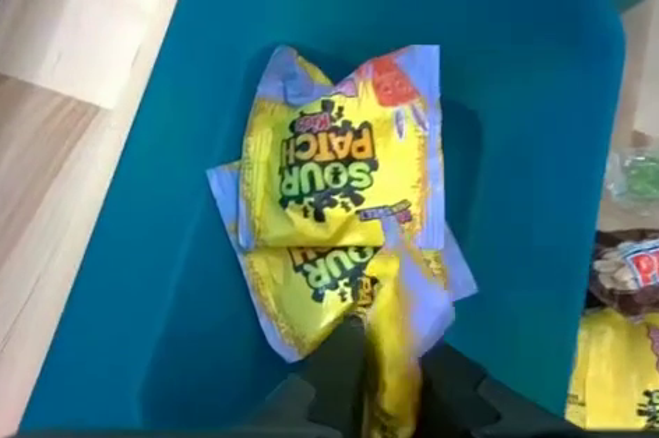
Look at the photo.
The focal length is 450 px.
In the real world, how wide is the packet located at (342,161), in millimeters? 70
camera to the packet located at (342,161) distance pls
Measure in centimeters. 15.8
